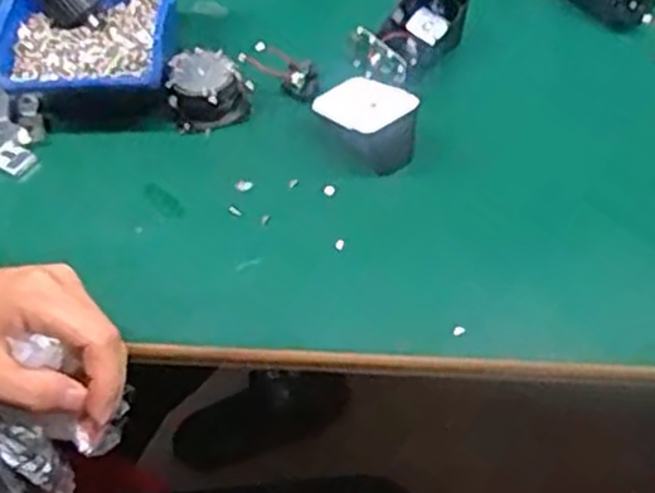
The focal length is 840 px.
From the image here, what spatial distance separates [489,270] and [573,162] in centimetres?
11.2

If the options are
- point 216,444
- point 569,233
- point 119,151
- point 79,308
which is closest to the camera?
point 79,308

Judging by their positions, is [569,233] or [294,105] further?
[294,105]

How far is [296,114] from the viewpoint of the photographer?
59.2cm

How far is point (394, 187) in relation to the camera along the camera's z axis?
54.3 cm

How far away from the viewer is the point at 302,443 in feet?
4.085

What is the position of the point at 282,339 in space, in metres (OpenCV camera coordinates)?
(-0.025, 0.053, 0.468)

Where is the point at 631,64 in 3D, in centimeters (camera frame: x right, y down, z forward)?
(21.8, -12.9, 60.0)

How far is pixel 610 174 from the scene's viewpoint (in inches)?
21.52

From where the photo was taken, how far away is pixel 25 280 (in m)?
0.422

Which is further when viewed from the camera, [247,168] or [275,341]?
[247,168]

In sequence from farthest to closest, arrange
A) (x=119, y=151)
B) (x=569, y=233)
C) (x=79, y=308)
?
(x=119, y=151) > (x=569, y=233) > (x=79, y=308)

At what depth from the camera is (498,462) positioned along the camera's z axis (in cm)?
116.6

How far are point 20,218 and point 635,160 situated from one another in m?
0.405

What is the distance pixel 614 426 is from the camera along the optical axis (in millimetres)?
1113

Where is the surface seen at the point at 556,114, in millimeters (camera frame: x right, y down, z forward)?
(160, -92, 585)

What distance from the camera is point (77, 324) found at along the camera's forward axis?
418mm

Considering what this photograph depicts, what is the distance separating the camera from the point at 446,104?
59.3 cm

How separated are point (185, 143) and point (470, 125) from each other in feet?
0.638

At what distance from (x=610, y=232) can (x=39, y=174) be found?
378 mm

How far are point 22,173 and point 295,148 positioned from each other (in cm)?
18.3

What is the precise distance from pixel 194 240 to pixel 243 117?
111mm

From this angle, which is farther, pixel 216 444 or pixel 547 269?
pixel 216 444
